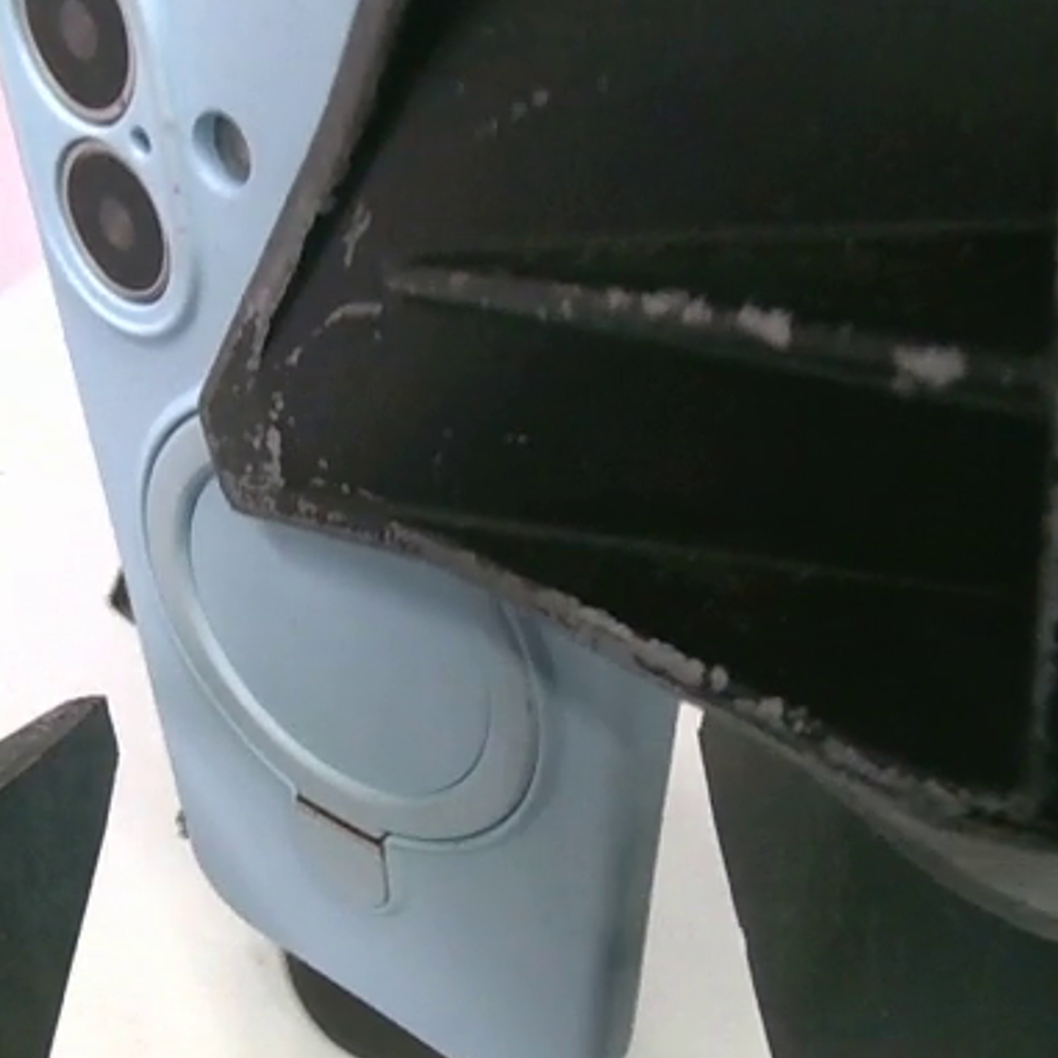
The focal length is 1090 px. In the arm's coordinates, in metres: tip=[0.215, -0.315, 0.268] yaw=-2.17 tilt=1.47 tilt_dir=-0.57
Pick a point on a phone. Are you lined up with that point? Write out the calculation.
Phone: pixel (423, 781)
Going straight down, the gripper lands at: (415, 709)
Error right in the image ≈ 0.008 m
Error up in the image ≈ -0.021 m
Image right, in the arm's axes = (cos(yaw), sin(yaw)) = (cos(-2.17), sin(-2.17)) = (-0.564, -0.826)
Image up, in the arm's axes = (-sin(yaw), cos(yaw)) = (0.826, -0.564)
Move = error right * image right + error up * image up = 0.008 * (-0.564, -0.826) + (-0.021) * (0.826, -0.564) = (-0.022, 0.005) m
Target = tip + move = (0.215, -0.315) + (-0.022, 0.005) = (0.193, -0.310) m
Distance to move = sqrt((-0.022)^2 + 0.005^2) = 0.023 m
Lined up (within 0.02 m)? 0.023 >= 0.02, so no
